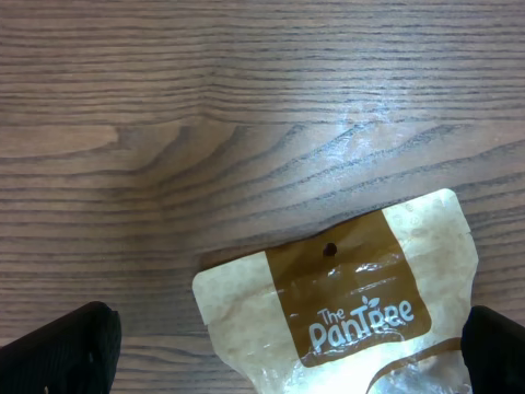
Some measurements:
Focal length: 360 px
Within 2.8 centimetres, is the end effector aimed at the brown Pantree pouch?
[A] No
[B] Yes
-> [A] No
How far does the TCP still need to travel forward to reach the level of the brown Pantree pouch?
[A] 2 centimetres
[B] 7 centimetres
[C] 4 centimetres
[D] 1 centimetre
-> [B] 7 centimetres
